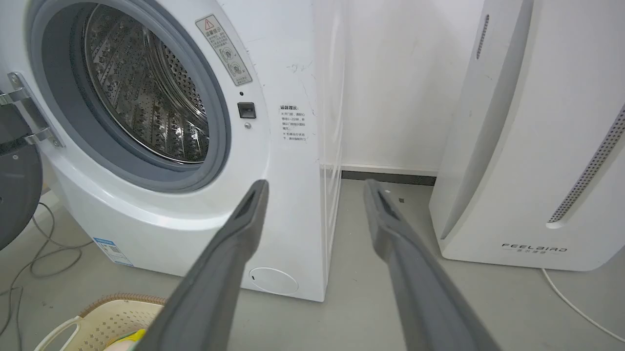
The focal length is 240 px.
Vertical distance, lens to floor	24 inches
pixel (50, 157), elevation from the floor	15 inches
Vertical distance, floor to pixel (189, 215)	10 inches
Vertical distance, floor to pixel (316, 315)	0 inches
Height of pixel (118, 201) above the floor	11 inches
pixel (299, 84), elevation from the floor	21 inches
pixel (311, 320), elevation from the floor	0 inches
